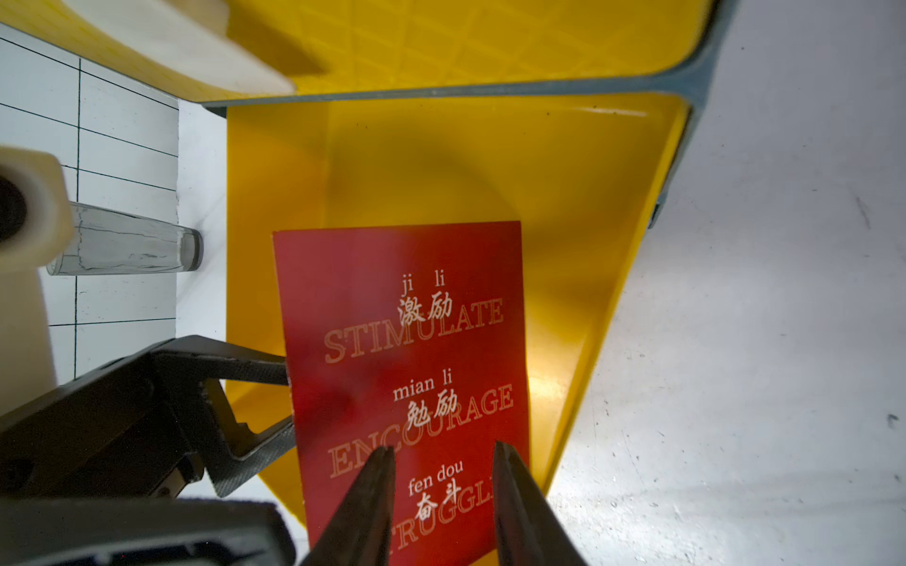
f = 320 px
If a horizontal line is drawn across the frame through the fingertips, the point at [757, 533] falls below it.
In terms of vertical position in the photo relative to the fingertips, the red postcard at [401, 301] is further up.
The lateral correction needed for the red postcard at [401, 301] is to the left.
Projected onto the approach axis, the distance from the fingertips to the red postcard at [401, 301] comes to 39 millimeters.
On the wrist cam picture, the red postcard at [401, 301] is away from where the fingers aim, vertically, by 30 millimeters up.
